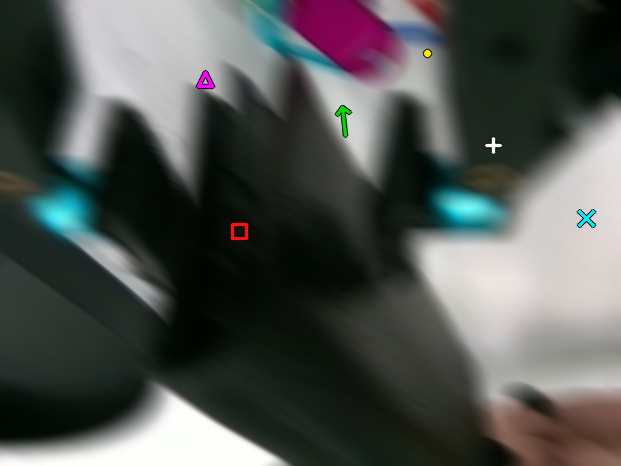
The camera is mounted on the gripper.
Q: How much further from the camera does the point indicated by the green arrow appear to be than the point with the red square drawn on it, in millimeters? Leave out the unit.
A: 93
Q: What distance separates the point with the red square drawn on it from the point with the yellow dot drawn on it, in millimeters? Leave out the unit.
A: 120
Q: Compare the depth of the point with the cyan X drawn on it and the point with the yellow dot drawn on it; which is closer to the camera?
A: point with the yellow dot drawn on it
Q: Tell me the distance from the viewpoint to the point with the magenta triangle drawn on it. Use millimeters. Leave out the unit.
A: 154
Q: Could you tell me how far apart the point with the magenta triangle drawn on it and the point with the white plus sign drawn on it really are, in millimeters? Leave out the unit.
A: 121
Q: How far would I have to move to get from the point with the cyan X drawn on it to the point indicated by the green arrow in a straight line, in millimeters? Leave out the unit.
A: 159
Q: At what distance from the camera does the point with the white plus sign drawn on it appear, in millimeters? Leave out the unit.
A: 63
